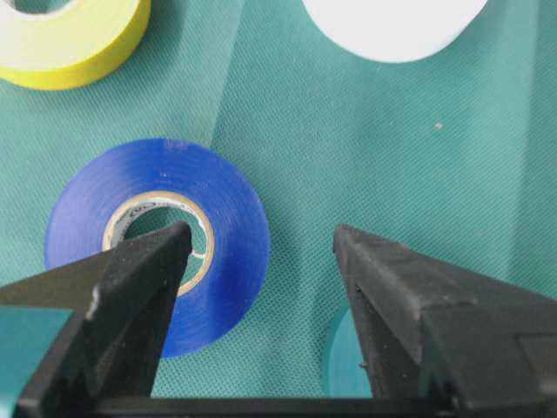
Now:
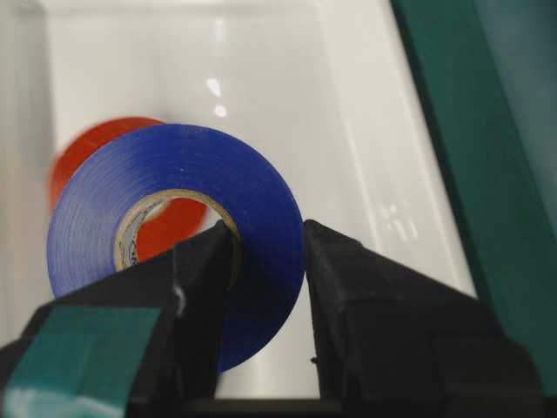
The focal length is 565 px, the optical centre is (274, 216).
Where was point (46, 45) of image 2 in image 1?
out of view
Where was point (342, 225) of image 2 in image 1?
out of view
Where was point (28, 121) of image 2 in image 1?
out of view
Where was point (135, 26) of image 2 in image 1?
out of view
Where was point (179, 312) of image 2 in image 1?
on the gripper
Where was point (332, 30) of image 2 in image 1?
out of view
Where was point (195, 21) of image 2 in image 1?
out of view
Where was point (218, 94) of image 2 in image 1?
out of view
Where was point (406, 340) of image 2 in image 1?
on the gripper
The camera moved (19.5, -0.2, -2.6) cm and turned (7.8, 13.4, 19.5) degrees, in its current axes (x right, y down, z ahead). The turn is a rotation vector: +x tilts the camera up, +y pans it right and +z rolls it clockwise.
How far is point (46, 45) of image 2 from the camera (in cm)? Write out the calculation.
Same point in image 1: out of view, so can't triangulate
Depth by eye ≈ 30.6 cm
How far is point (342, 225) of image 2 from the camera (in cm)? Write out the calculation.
Same point in image 1: out of view, so can't triangulate
Depth by eye ≈ 30.6 cm
